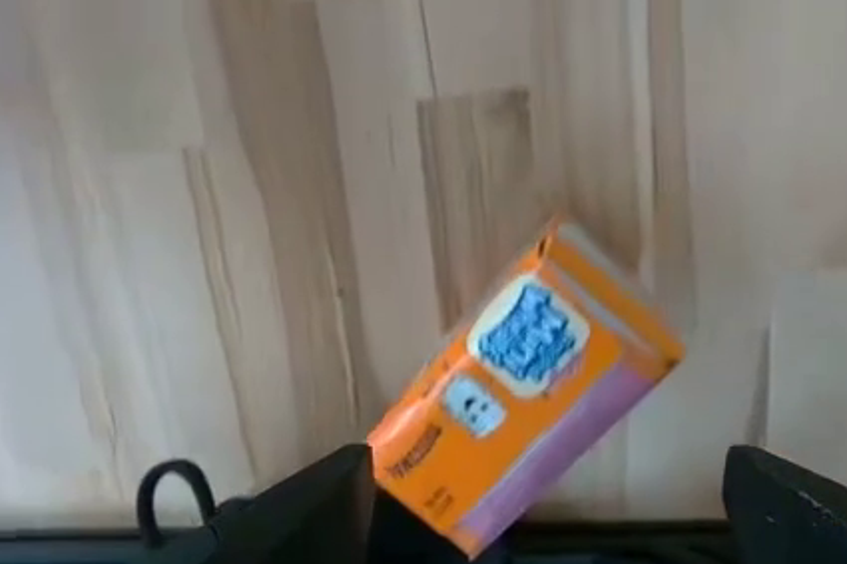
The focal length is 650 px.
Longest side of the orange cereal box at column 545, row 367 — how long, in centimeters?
7 centimeters

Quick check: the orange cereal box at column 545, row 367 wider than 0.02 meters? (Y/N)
Y

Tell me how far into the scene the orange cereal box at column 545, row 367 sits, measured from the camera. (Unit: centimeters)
14 centimeters

